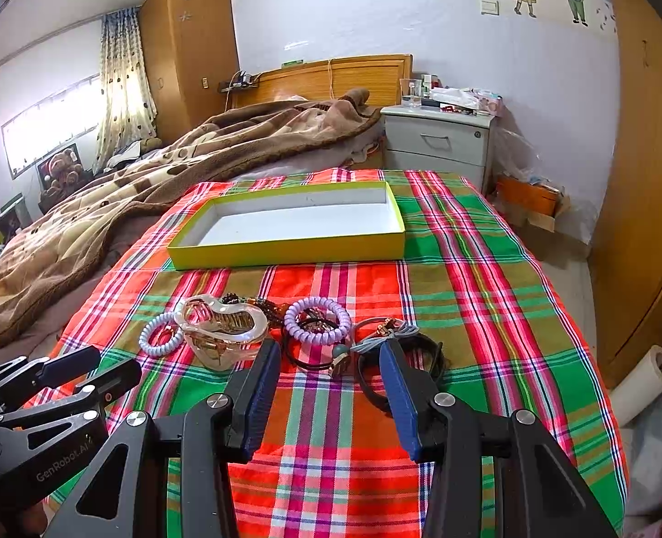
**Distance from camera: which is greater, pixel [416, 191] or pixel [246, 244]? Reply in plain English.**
Pixel [416, 191].

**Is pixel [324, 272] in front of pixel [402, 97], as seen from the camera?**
Yes.

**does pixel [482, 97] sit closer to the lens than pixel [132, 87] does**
Yes.

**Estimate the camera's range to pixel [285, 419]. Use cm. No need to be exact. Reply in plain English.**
17 centimetres, roughly.

